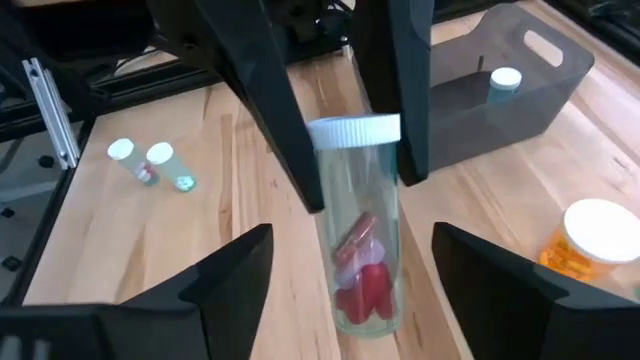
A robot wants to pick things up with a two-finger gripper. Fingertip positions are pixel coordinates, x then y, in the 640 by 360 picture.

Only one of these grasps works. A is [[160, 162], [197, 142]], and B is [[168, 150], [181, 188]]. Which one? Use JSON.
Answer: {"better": "B", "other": "slips"}

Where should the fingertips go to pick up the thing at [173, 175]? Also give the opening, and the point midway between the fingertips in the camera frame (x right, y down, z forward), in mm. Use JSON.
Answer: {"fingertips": [[154, 177], [192, 160]], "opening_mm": 44, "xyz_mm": [-172, -12, 360]}

